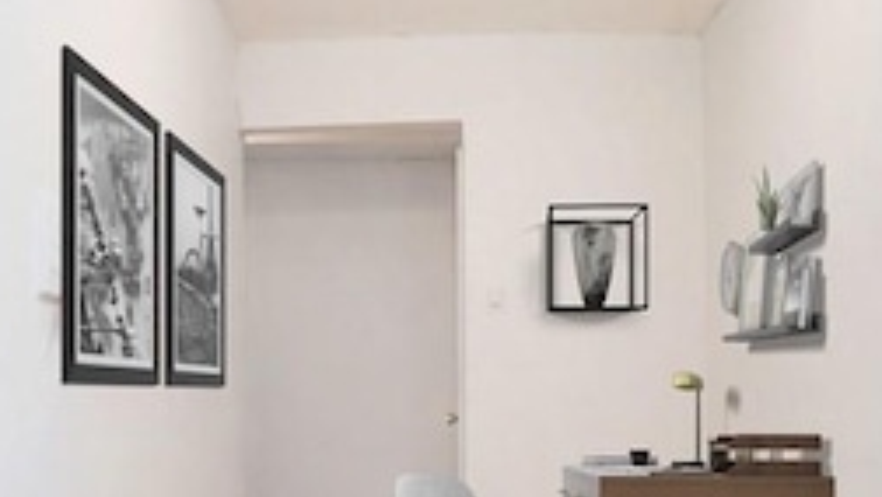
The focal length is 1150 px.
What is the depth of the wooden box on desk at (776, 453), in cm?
309.2
